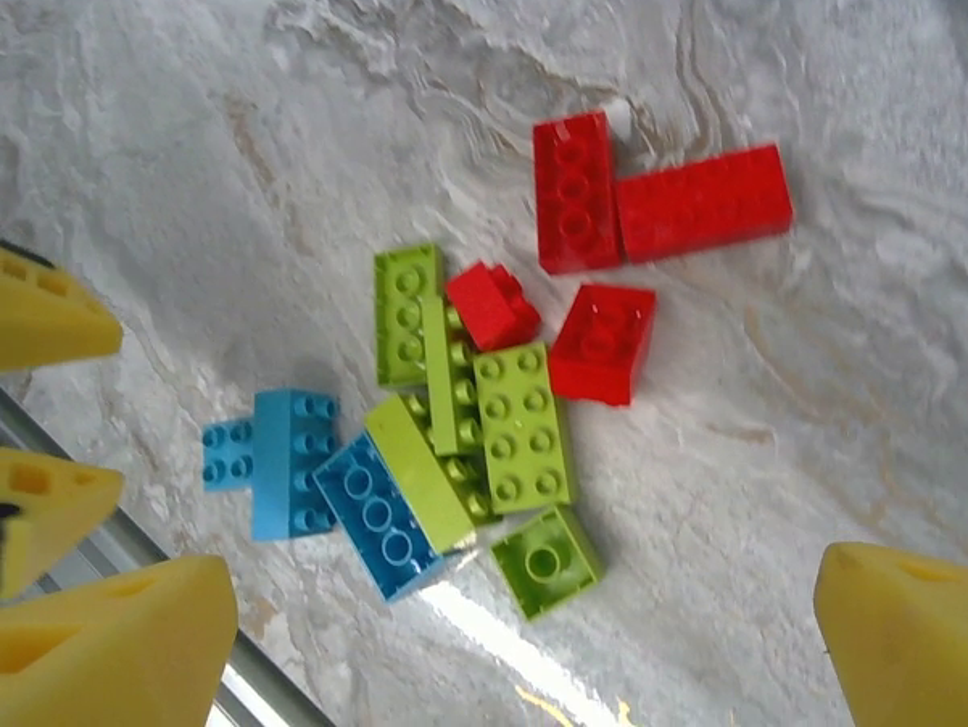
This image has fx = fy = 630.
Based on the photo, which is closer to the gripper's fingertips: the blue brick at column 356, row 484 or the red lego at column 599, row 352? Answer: the red lego
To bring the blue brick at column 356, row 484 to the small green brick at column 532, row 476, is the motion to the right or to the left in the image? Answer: right
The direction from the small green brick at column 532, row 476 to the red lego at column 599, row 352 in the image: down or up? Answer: up
